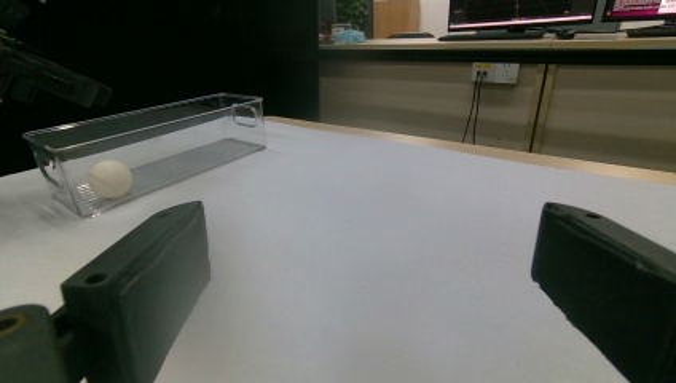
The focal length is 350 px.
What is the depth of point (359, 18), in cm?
201.9
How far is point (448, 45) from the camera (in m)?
1.479
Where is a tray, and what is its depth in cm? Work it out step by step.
Pixel: (182, 130)
Opposite edges: (46, 177), (264, 132)
Span in pixels = sqrt((264 - 46)**2 + (177 - 132)**2) = 223 px
True span ~ 25.4 cm
Depth = focal length * true span / span in pixels = 350 * 25.4 / 223 = 39.9 cm
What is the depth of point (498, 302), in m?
0.216
